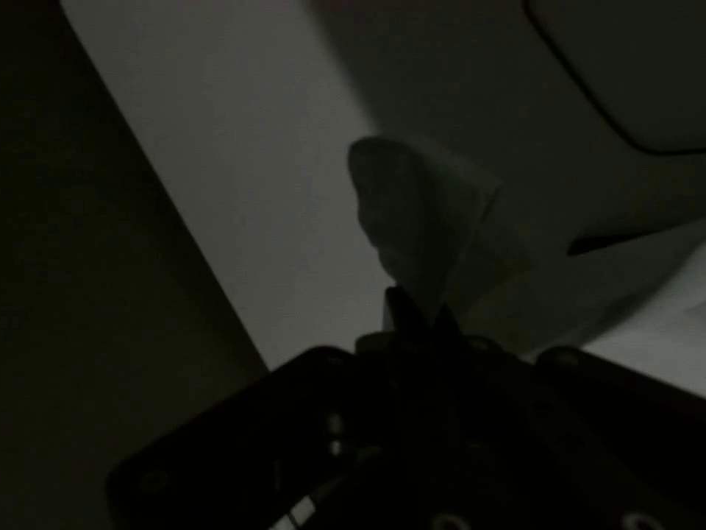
In this image, the depth of the surface at (557, 94) is roughly 44.3cm.
In the depth comparison of the surface at (332, 135) and the surface at (323, 327), the closer one is the surface at (332, 135).
The real-world distance between the surface at (307, 181) and the surface at (642, 501) is approximately 59.7cm.
Measured from the camera, the surface at (307, 181) is 65.0cm away.
The image puts the surface at (642, 501) at a depth of 7.6cm.
The direct distance between the surface at (549, 133) and the surface at (323, 327) works out to 41.5cm.
